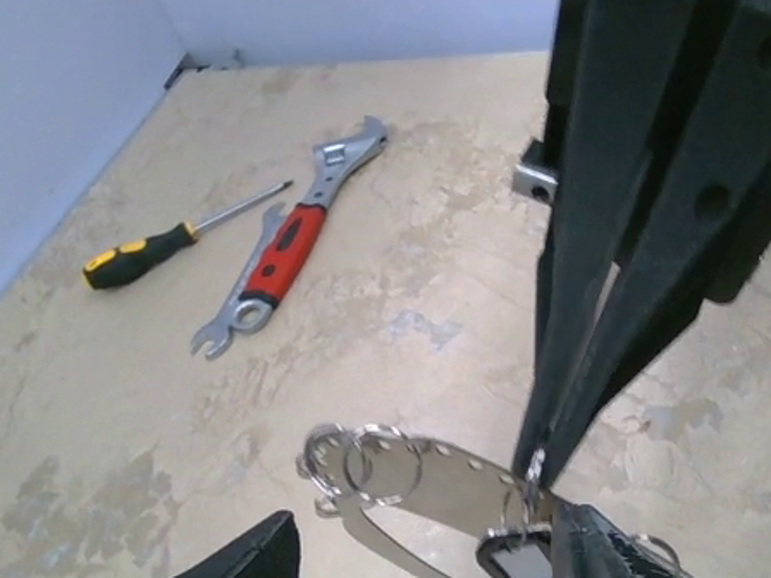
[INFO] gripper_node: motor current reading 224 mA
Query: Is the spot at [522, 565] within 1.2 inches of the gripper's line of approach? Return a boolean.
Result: false
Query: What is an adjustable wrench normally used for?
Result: It is normally used for tightening or loosening nuts and bolts of different sizes.
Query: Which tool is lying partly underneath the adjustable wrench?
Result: A plain silver open-ended spanner.
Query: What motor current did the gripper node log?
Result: The gripper node logged a motor current of 224 mA.
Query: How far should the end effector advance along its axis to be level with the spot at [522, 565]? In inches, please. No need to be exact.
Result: 1
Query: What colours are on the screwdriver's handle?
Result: The screwdriver's handle is black and yellow.
